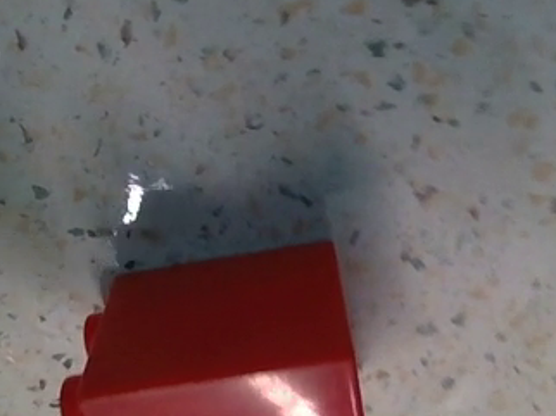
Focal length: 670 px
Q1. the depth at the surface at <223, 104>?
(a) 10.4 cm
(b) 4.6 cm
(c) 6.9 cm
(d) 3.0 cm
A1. (a)

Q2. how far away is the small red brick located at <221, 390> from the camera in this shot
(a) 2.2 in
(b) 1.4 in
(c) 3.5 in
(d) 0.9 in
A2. (c)

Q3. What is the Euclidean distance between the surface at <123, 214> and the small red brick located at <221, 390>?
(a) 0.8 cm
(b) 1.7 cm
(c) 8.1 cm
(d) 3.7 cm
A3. (d)

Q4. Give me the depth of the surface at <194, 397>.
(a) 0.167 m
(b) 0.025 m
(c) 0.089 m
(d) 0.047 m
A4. (c)

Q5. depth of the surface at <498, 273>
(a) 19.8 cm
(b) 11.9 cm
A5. (b)

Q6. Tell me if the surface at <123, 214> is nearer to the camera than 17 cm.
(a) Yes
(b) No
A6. (a)

